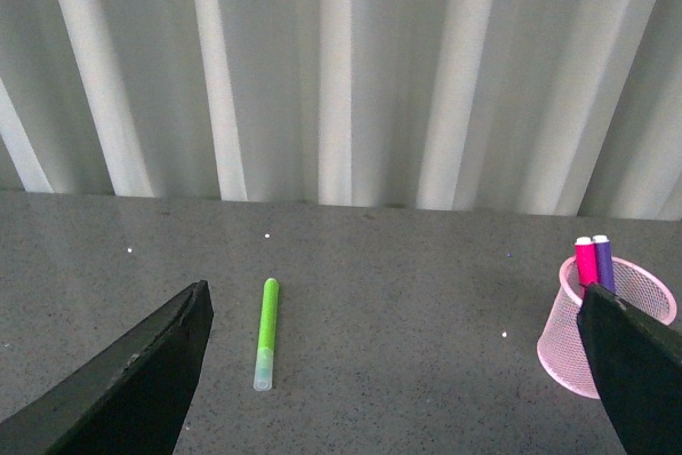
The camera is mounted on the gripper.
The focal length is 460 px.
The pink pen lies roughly 13.1 inches from the fingertips.
